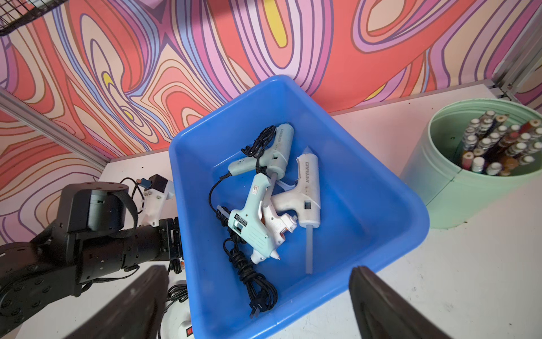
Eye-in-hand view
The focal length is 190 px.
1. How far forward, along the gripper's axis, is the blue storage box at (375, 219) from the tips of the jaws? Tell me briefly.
17.6cm forward.
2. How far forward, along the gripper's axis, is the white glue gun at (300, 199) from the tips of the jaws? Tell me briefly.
23.9cm forward.
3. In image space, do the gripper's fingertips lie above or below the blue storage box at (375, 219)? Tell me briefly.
The gripper's fingertips appear below the blue storage box at (375, 219) in the photo.
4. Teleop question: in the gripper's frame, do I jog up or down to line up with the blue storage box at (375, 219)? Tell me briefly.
It's down in the gripper's frame.
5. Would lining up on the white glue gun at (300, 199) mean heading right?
Yes.
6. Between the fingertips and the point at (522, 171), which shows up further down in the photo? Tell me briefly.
The fingertips are further down in the photo.
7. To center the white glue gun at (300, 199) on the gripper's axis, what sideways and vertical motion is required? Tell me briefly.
The gripper should go 7.1cm right and 12.3cm down.
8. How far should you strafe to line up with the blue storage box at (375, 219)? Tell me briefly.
About 18.0cm right, I think.
